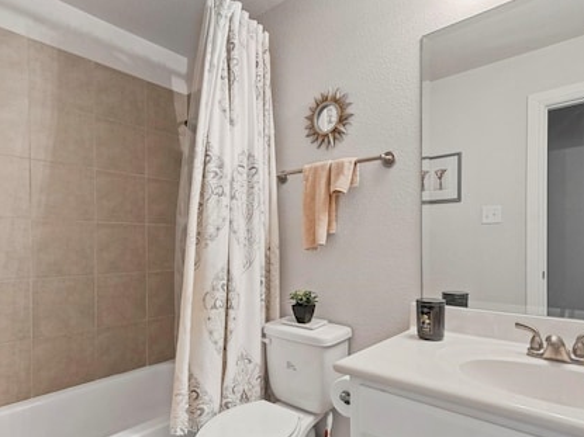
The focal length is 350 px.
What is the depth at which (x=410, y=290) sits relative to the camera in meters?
1.40

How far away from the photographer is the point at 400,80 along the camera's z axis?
148 cm

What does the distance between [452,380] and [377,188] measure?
0.87 metres

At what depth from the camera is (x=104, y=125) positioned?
2.04 metres

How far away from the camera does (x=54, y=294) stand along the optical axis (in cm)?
177

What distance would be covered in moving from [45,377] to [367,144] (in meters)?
1.94

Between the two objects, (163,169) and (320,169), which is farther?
(163,169)

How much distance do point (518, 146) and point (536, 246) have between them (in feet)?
1.11

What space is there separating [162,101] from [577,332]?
7.78 feet

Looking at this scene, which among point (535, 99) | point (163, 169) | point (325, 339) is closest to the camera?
point (535, 99)

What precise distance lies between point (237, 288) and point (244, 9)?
1.51 metres

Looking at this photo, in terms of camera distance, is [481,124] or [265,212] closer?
[481,124]

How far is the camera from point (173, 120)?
2.35 meters

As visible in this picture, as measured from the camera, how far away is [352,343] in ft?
5.07

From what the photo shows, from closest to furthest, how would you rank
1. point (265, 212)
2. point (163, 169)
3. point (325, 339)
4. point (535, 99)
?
point (535, 99)
point (325, 339)
point (265, 212)
point (163, 169)

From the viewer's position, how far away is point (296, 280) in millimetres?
1781

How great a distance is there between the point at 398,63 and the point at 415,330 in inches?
42.0

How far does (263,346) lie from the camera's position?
5.46 ft

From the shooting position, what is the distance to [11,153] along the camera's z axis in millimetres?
1696

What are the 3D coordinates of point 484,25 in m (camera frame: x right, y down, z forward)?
(0.68, -0.67, 1.31)

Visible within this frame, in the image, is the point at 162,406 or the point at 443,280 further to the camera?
the point at 162,406

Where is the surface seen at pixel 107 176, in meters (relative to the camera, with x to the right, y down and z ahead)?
(-1.05, -0.23, 2.02)

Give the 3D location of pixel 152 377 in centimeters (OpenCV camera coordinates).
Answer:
(-84, 96, 203)
